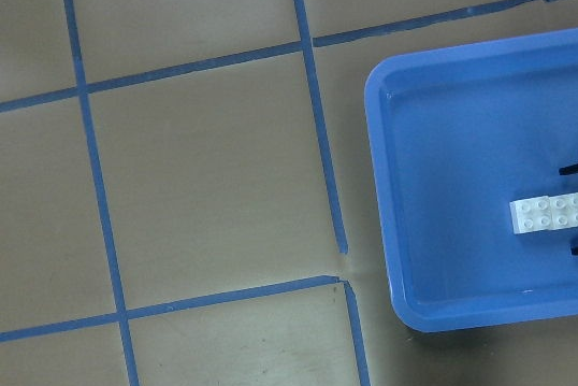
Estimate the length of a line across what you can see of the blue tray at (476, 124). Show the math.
Actual size ≈ 26.5 cm
Edges: (523, 38), (559, 315)
Apparent size = √((559 − 523)² + (315 − 38)²) = 279 px
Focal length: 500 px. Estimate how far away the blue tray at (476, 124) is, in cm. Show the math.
Depth = focal length × actual size / apparent size = 500 × 26.5 / 279 = 47.5 cm
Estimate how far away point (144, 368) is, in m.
0.524
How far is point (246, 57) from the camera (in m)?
0.515
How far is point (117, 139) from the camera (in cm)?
52.4
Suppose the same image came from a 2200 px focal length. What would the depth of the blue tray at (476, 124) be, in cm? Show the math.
Depth = focal length × actual size / apparent size = 2200 × 26.5 / 279 = 209.0 cm
